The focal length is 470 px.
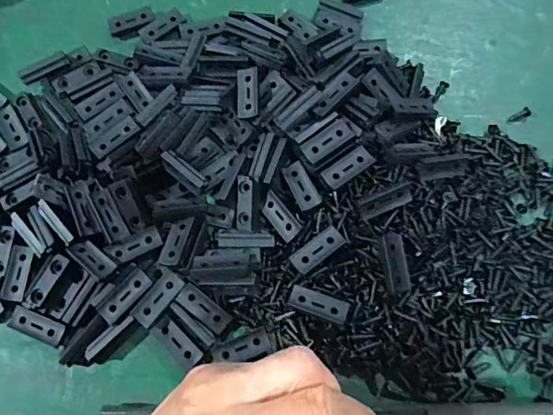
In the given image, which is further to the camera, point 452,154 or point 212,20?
point 212,20

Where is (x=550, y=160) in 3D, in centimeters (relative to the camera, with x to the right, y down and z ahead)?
(18.9, -3.3, 33.7)

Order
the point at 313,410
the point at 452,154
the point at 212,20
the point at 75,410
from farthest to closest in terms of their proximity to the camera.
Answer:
the point at 212,20, the point at 452,154, the point at 75,410, the point at 313,410

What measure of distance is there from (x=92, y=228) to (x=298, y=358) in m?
0.166

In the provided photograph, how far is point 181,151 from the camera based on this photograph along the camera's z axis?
30.9 cm

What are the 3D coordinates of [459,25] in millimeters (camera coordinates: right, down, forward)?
(141, -140, 371)

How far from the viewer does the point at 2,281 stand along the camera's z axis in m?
0.285

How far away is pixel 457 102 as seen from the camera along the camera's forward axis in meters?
0.354

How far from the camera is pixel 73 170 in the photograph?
30.0cm

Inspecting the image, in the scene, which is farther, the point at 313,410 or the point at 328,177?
the point at 328,177

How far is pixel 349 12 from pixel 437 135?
4.57 inches

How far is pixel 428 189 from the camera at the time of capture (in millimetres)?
315

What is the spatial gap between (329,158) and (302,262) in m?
0.068

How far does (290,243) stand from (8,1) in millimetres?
298

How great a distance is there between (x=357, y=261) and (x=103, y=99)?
20.9cm

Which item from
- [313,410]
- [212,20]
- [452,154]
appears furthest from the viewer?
[212,20]

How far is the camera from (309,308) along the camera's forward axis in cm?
28.0

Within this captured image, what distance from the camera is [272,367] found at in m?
0.191

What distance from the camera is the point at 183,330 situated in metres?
0.281

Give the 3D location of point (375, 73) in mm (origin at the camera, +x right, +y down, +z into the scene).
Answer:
(67, -91, 322)

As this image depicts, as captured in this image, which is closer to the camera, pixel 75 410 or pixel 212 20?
pixel 75 410

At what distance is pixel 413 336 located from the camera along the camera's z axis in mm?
287

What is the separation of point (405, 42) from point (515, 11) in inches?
3.73
